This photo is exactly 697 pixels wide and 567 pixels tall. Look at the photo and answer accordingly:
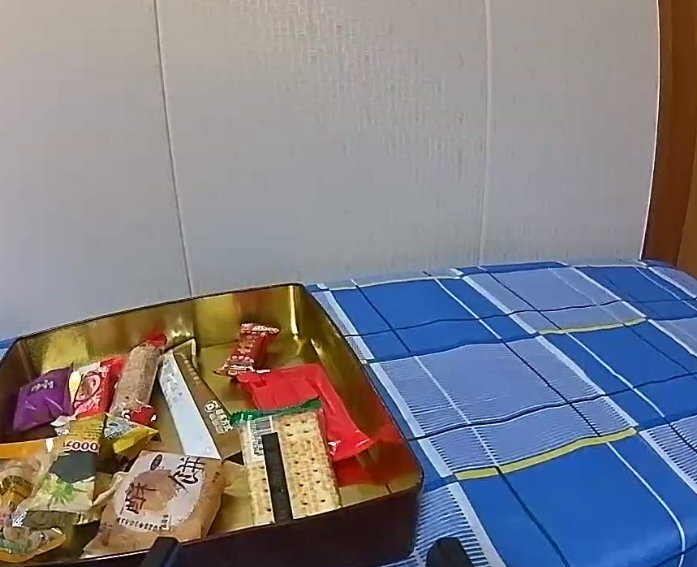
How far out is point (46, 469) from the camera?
0.864 feet

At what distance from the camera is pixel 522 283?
1.946 ft

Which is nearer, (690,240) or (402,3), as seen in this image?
(402,3)

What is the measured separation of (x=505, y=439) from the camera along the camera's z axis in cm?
32.6

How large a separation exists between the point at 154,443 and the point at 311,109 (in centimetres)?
40.7

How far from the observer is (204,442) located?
302 mm

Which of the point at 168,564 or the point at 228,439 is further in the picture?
the point at 228,439

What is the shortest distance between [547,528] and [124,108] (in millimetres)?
548

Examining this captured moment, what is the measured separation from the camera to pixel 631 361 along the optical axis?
42.8 centimetres

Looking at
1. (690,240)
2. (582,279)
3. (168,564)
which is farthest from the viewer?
(690,240)

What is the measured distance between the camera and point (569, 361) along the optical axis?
426 millimetres

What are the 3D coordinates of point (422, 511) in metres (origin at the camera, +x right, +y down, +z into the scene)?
(0.045, 0.129, 0.264)

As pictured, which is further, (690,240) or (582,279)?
(690,240)

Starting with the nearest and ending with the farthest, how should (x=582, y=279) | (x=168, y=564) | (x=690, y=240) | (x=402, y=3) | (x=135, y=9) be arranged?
(x=168, y=564)
(x=135, y=9)
(x=402, y=3)
(x=582, y=279)
(x=690, y=240)

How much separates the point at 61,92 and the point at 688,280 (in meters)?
0.886

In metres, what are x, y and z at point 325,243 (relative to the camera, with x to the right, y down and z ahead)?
(-0.027, -0.050, 0.619)

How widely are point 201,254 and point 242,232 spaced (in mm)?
54

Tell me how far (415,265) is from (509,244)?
0.155 m

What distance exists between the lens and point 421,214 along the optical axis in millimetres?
647

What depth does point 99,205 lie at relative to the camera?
51.6cm

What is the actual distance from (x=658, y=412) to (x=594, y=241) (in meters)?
0.462

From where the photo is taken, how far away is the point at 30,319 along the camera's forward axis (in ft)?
1.708

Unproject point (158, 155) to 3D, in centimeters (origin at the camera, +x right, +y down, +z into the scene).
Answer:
(-20.5, -15.2, 52.1)
